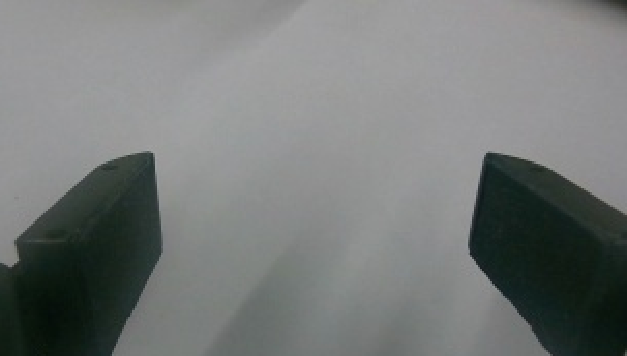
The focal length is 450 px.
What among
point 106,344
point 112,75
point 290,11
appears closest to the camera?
point 106,344

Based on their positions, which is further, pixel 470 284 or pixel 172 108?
pixel 172 108

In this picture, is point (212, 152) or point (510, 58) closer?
point (212, 152)

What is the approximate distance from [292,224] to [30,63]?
0.136 meters

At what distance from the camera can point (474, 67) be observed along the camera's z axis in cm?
18.1

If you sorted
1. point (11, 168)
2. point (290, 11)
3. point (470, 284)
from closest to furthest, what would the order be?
point (470, 284) → point (11, 168) → point (290, 11)

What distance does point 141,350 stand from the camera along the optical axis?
4.57 inches

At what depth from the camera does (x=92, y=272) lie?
0.072 metres

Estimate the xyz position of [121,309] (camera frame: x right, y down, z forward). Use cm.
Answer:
(-3.7, 2.5, 8.2)

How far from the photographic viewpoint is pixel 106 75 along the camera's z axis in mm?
177

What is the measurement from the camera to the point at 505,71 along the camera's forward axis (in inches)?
7.05

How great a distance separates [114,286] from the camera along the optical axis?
8.0 cm

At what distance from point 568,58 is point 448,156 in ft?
0.240

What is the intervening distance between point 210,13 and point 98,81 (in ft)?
0.191

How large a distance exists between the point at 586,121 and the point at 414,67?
64 mm

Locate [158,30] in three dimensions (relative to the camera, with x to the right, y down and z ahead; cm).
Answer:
(-6.8, -6.4, 19.3)

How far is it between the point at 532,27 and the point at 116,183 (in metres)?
0.180

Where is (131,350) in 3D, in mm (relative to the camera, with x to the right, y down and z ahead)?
(-49, 47, 116)

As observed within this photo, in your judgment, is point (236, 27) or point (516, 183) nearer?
point (516, 183)

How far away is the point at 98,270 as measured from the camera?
74mm

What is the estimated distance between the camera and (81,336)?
0.072m

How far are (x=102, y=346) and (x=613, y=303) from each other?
0.269ft

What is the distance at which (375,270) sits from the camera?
0.131 metres
